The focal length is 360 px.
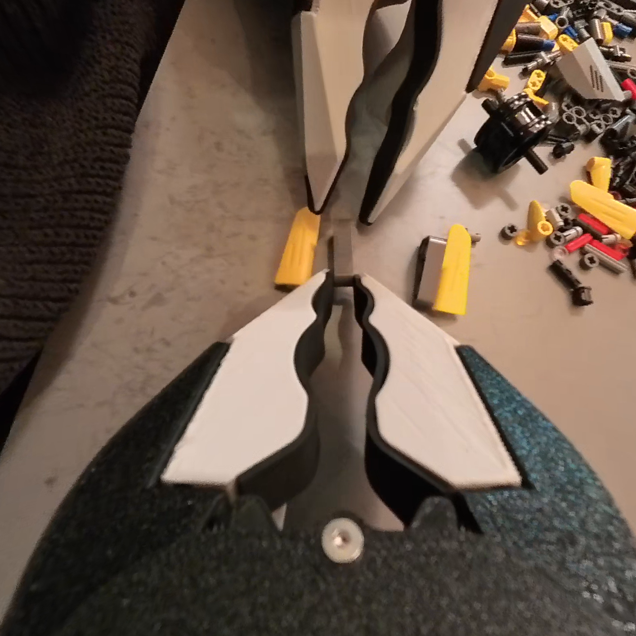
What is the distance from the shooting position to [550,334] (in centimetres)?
16.0

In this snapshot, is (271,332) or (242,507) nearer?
(242,507)

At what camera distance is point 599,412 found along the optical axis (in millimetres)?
152

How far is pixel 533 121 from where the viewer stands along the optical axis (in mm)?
154

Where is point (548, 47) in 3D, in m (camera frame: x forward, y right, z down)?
(0.197, 0.136, -0.159)

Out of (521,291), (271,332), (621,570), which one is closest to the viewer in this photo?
(621,570)

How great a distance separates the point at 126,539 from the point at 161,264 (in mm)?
121

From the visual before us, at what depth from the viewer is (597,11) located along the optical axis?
0.20m

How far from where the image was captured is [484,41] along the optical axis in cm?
13.0

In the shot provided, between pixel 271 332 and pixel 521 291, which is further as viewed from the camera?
pixel 521 291

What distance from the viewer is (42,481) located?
0.14 m

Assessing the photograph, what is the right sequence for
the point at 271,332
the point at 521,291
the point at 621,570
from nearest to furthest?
the point at 621,570
the point at 271,332
the point at 521,291

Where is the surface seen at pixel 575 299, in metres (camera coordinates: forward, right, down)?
(0.163, 0.125, -0.009)

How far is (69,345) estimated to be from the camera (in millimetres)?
150

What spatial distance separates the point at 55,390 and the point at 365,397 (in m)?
0.12

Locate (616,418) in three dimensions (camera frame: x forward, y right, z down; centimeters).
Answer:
(15.2, 13.5, 4.5)

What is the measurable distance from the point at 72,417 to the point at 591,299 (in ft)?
0.73

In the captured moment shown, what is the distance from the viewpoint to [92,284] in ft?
0.51

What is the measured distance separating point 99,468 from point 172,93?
178mm

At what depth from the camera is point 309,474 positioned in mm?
75

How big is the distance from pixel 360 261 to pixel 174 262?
0.08 m

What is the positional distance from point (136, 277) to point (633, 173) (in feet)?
0.82
